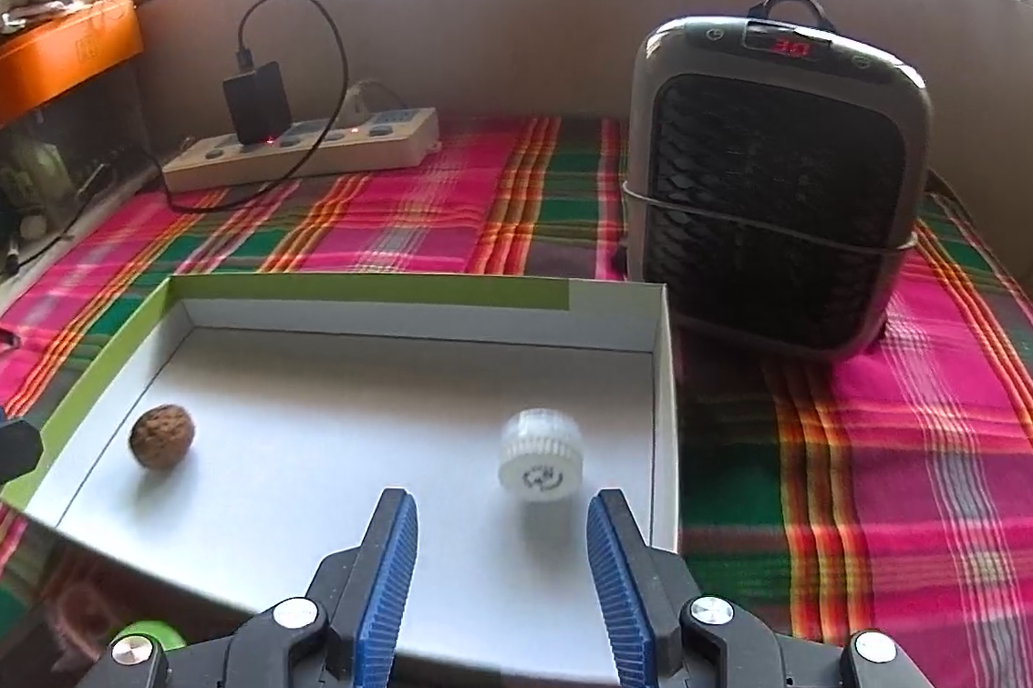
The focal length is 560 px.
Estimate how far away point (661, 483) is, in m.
0.166
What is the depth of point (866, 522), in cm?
16.2
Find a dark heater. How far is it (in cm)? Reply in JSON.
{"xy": [776, 149], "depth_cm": 16.6}
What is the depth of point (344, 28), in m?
0.450
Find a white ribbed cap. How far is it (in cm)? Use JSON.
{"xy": [538, 442], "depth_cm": 16.9}
